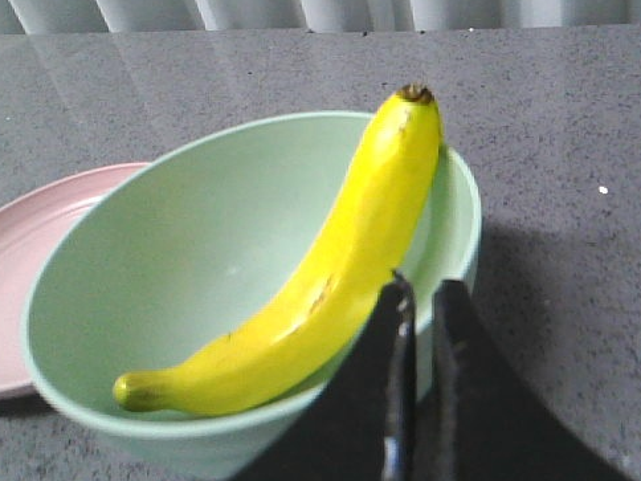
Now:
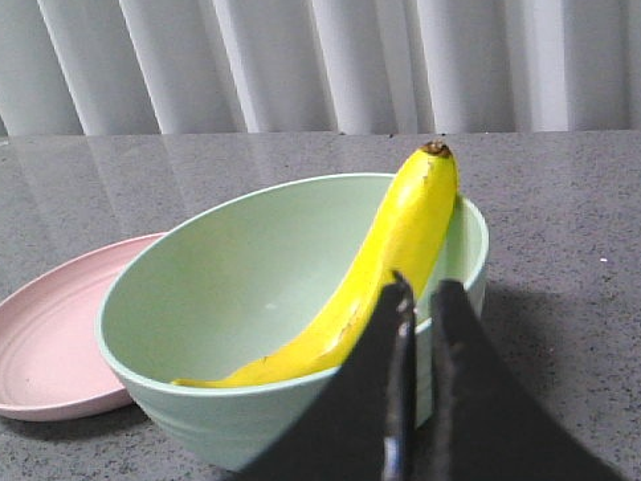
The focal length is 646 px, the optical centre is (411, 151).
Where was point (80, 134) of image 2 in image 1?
[20, 33]
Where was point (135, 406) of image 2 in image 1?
hidden
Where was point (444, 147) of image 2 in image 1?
[424, 92]
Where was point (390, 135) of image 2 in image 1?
[363, 33]
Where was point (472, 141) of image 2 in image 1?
[454, 40]
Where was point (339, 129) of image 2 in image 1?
[307, 25]
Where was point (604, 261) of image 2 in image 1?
[603, 191]
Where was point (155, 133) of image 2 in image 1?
[103, 31]
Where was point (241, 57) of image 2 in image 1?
out of view
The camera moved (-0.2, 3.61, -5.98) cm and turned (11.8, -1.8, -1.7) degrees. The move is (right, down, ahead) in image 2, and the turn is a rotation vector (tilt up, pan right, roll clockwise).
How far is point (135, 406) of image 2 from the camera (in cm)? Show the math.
Match in image 1: hidden, so can't triangulate
Estimated depth: about 38.9 cm
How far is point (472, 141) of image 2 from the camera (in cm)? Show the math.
Match in image 1: (454, 40)
Lens distortion: small
Without the rotation = (454, 40) rotated by (-11.8, 1.8, 1.7) degrees = (475, 176)
Disparity in y = 176 - 141 = 35 px
Pixels from centre = 176 - 151 = 25 px
Depth = (focal length * move down - pixels from centre * move ahead) / disparity = (646 * 3.61 - 25 * (-5.98)) / 35 = (2332.06 - (-149.5)) / 35 = 2481.56 / 35 = 70.9 cm
